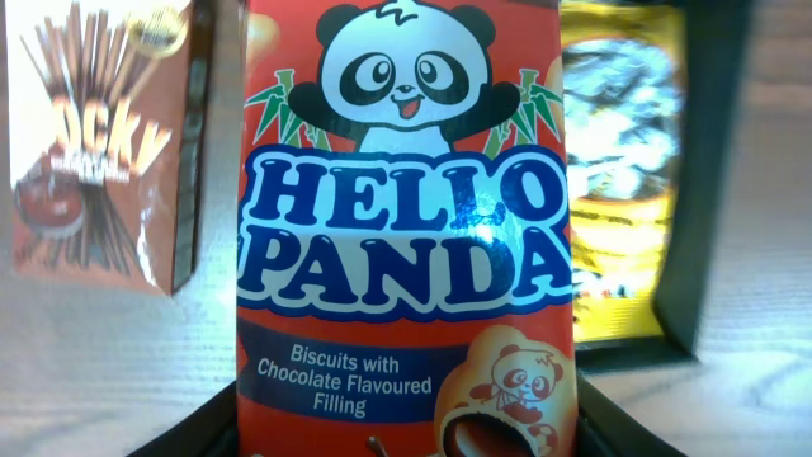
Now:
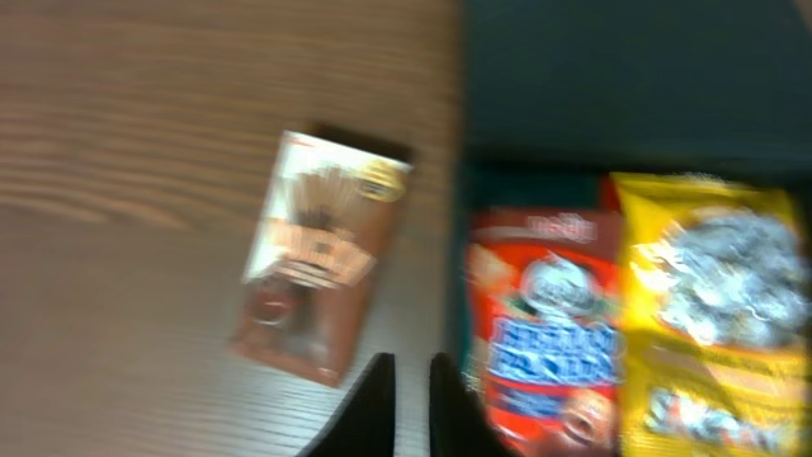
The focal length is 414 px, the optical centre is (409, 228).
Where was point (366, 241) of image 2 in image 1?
[158, 115]
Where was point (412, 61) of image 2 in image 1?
out of view
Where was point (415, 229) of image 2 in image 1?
[237, 94]
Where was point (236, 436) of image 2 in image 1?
[74, 360]
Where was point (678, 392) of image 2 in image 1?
hidden
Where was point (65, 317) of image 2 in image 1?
out of view
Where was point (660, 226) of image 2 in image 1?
hidden
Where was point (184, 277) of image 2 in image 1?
out of view
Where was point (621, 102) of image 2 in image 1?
out of view
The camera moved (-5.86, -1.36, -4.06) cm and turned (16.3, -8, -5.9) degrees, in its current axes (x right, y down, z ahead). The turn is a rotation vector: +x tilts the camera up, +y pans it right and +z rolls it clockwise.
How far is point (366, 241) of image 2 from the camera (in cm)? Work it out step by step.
Match in image 1: (158, 115)
Lens distortion: small
Without the rotation = (158, 115) rotated by (-16.3, 8, 5.9) degrees = (245, 219)
Parallax in x = 245 − 366 = -121 px
Pixels from centre = 245 − 409 = -164 px
Depth = (focal length × move right − pixels from centre × move ahead) / parallax = (414 × (-5.86) − (-164) × (-4.06)) / (-121) = (-2426.04 − 665.84) / (-121) = -3091.88 / (-121) = 25.6 cm
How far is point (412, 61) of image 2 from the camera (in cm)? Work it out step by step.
Match in image 1: out of view, so can't triangulate
Estimated depth ≈ 28.1 cm
